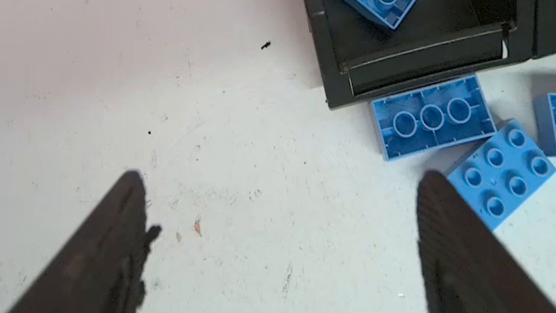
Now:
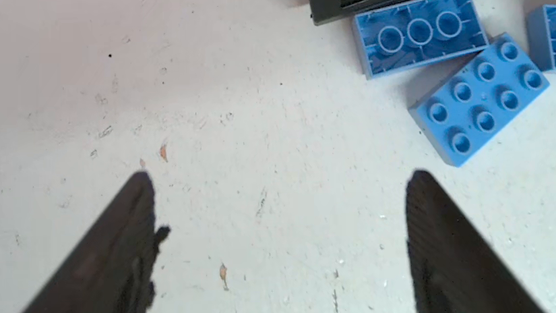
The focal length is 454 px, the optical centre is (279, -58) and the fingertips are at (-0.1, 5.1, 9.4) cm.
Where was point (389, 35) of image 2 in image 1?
[404, 119]
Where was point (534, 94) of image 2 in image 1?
[541, 180]
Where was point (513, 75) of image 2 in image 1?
[521, 161]
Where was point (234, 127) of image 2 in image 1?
[262, 204]
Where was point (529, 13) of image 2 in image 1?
[536, 99]
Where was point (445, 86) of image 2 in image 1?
[456, 171]
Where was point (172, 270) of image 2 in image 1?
out of view
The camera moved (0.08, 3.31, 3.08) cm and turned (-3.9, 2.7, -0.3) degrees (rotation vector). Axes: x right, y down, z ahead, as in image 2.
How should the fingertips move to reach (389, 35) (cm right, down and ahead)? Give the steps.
Match in image 1: (404, 119)
Lens distortion: small, but non-square pixels can throw off triangulation
Estimated depth ≈ 24.9 cm
Right of the camera ≈ 6.1 cm
Down from the camera ≈ 4.8 cm
From the fingertips = (right, down, depth) - fingertips = (6.1, 4.8, 24.9) - (-0.1, 5.1, 9.4) = (6.2, -0.3, 15.5) cm
Between the fingers? no
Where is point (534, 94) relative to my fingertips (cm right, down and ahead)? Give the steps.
Match in image 1: (541, 180)
Lens distortion: small, but non-square pixels can throw off triangulation
Estimated depth ≈ 22.8 cm
Right of the camera ≈ 12.8 cm
Down from the camera ≈ 7.2 cm
From the fingertips = (right, down, depth) - fingertips = (12.8, 7.2, 22.8) - (-0.1, 5.1, 9.4) = (12.9, 2.1, 13.4) cm
Between the fingers? no
